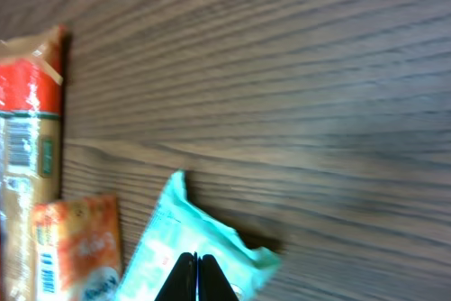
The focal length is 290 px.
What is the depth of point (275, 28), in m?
0.161
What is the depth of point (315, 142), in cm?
15.2
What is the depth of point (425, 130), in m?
0.130
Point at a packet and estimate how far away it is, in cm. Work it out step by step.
Position in the image: (75, 229)
Edges: (37, 261), (120, 257)
Size in the image = sqrt((120 - 37)^2 + (261 - 257)^2) = 83 px
Real size ≈ 5.4 cm
Depth = focal length * real size / size in the image = 290 * 5.4 / 83 = 18.9 cm
